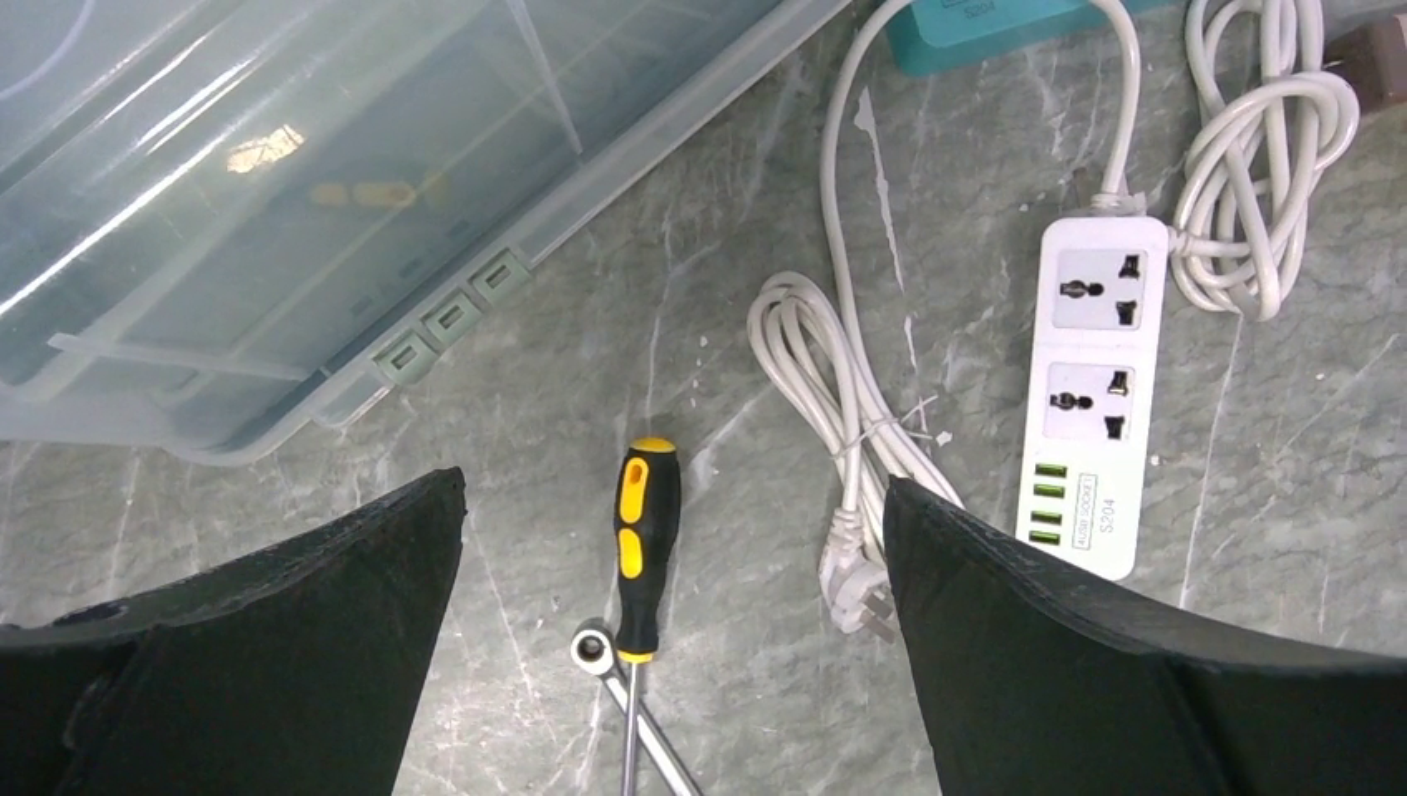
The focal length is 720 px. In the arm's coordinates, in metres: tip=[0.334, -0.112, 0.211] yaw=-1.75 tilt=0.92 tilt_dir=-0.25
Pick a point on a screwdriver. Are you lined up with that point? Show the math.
Screwdriver: at (647, 490)
Spot straight below the gripper: (656, 454)
Gap right in the image ≈ -0.004 m
Gap up in the image ≈ -0.016 m
Image right, in the arm's axes = (cos(yaw), sin(yaw)) = (cos(-1.75), sin(-1.75)) = (-0.178, -0.984)
Image up, in the arm's axes = (-sin(yaw), cos(yaw)) = (0.984, -0.178)
Move = gap right * image right + gap up * image up = -0.004 * (-0.178, -0.984) + (-0.016) * (0.984, -0.178) = (-0.015, 0.007) m
Goal = tip + move = (0.334, -0.112) + (-0.015, 0.007) = (0.319, -0.105) m
Distance to move = sqrt((-0.015)^2 + 0.007^2) = 0.017 m
Lined up (within 0.02 m)? 0.017 < 0.02, so yes
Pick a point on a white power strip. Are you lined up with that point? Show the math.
White power strip: at (1100, 252)
Spot straight below the gripper: (656, 454)
Gap right in the image ≈ 0.186 m
Gap up in the image ≈ 0.088 m
Image right, in the arm's axes = (cos(yaw), sin(yaw)) = (cos(-1.75), sin(-1.75)) = (-0.178, -0.984)
Image up, in the arm's axes = (-sin(yaw), cos(yaw)) = (0.984, -0.178)
Move = gap right * image right + gap up * image up = 0.186 * (-0.178, -0.984) + 0.088 * (0.984, -0.178) = (0.053, -0.199) m
Goal = tip + move = (0.334, -0.112) + (0.053, -0.199) = (0.387, -0.311) m
Distance to move = sqrt(0.053^2 + (-0.199)^2) = 0.206 m
Lined up (within 0.02 m)? 0.206 >= 0.02, so no
